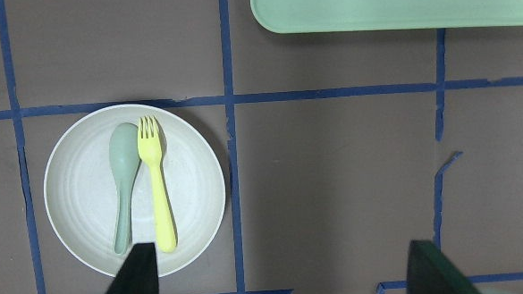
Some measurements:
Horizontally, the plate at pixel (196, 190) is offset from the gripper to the left.
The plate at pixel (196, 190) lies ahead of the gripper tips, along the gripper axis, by 309 millimeters.
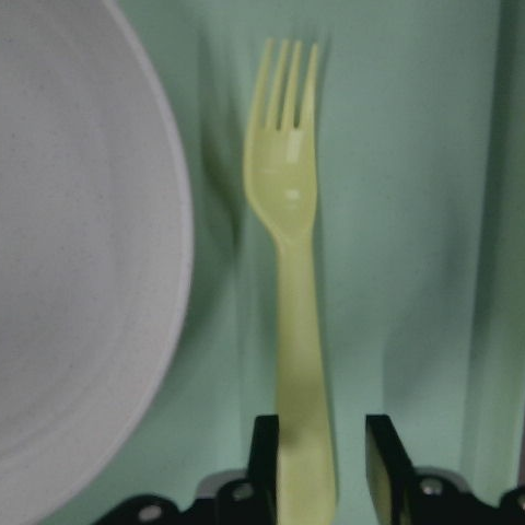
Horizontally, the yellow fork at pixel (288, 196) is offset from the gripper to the left.
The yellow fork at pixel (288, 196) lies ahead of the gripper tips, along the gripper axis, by 6 millimeters.
